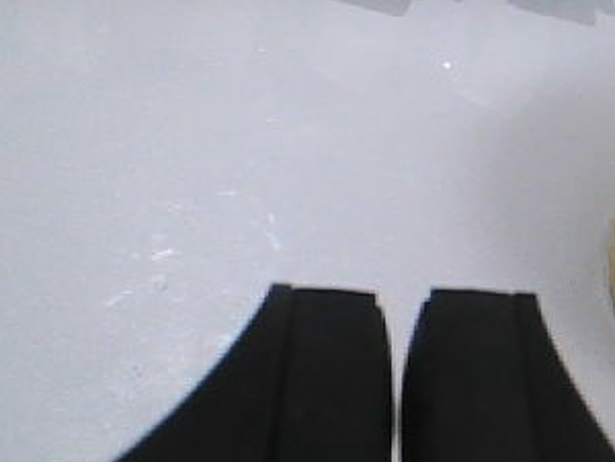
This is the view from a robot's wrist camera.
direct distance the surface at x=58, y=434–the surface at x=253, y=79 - 23.3cm.
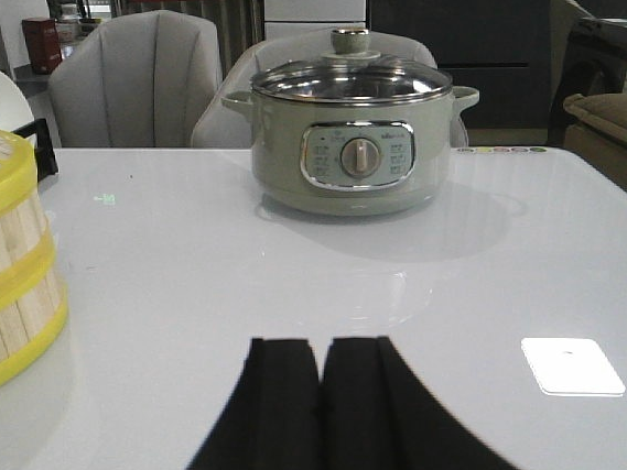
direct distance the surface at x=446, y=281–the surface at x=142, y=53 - 124.1cm.
